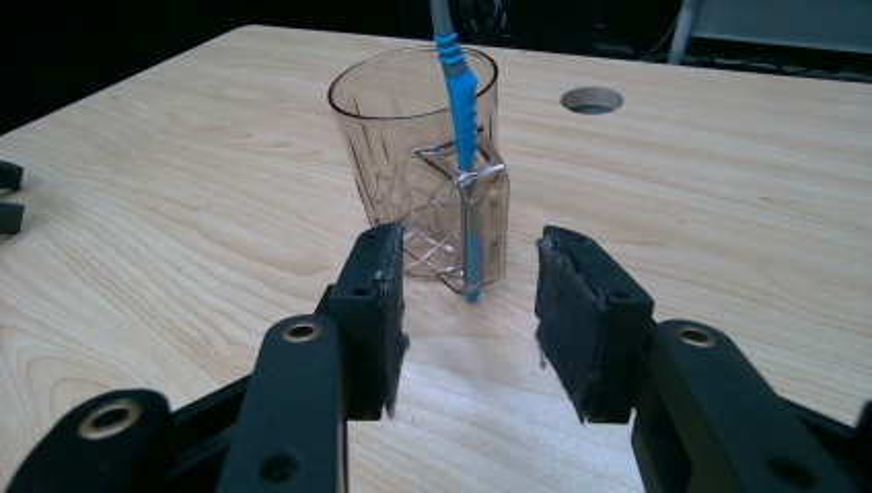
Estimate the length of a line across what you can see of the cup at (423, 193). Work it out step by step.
True size ≈ 12.1 cm
Opposite edges: (409, 48), (432, 279)
Size in the image = √((432 − 409)² + (279 − 48)²) = 232 px
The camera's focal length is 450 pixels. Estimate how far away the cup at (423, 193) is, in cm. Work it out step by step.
Distance = focal length × true size / size in the image = 450 × 12.1 / 232 = 23.5 cm
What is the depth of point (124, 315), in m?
0.259
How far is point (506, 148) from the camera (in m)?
0.333
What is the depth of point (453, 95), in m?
0.160
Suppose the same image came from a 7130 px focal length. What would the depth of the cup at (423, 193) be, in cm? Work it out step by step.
Distance = focal length × true size / size in the image = 7130 × 12.1 / 232 = 371.9 cm
